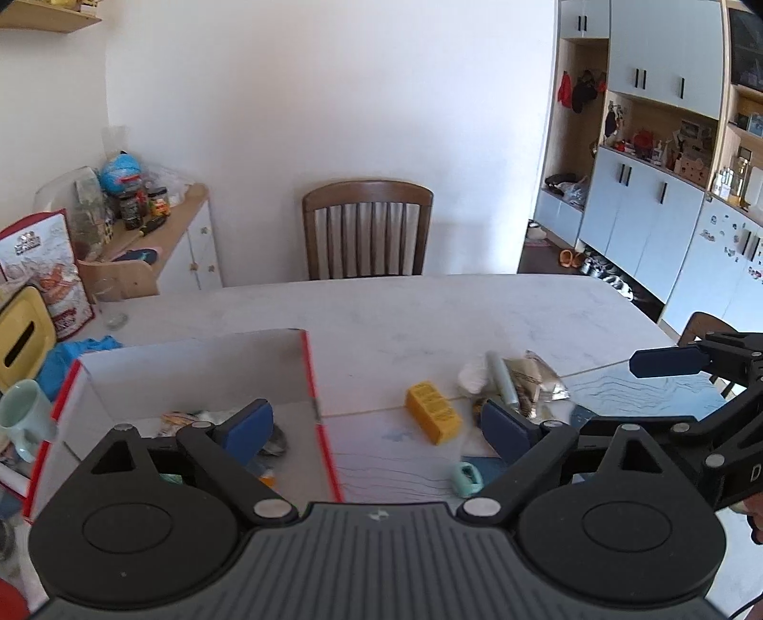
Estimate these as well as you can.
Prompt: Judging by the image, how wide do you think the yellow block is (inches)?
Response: The yellow block: about 2 inches.

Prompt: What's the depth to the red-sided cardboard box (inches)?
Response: 14 inches, roughly.

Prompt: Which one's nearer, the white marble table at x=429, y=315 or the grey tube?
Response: It looks like the grey tube is nearer.

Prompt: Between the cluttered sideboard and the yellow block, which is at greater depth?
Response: The cluttered sideboard is more distant.

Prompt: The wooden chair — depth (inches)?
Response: The wooden chair sits about 49 inches away.

